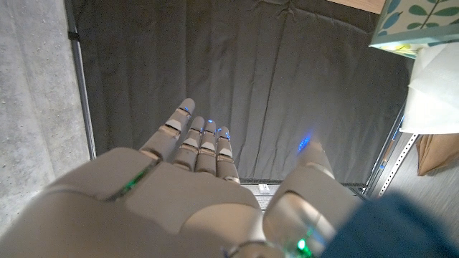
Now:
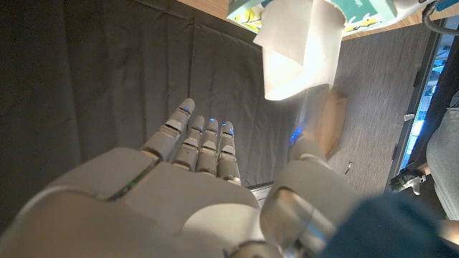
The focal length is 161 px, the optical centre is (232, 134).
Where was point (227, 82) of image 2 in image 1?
[313, 70]
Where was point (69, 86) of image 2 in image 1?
[184, 74]
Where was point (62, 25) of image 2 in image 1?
[184, 25]
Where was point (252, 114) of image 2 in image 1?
[336, 106]
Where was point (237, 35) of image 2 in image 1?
[334, 15]
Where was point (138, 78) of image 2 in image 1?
[231, 67]
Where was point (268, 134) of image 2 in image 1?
[352, 130]
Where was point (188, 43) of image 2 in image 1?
[279, 30]
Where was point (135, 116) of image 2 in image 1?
[224, 101]
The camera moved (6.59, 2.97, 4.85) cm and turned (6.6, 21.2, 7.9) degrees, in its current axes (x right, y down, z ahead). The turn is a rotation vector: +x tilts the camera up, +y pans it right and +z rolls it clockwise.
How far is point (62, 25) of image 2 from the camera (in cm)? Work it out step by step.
In image 1: (184, 25)
Lens distortion: small, but non-square pixels can throw off triangulation
Depth: about 46.8 cm
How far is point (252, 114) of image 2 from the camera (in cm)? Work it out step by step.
In image 1: (336, 106)
Lens distortion: small
Corrected for the turn = (336, 106) rotated by (-6.6, -21.2, -7.9) degrees = (262, 119)
Disparity in x = 262 - 252 = 10 px
Pixels from centre = 262 - 232 = 30 px
Depth = (focal length * move right - pixels from centre * move ahead) / disparity = (161 * 6.59 - 30 * 4.85) / 10 = (1060.99 - 145.5) / 10 = 915.49 / 10 = 91.5 cm
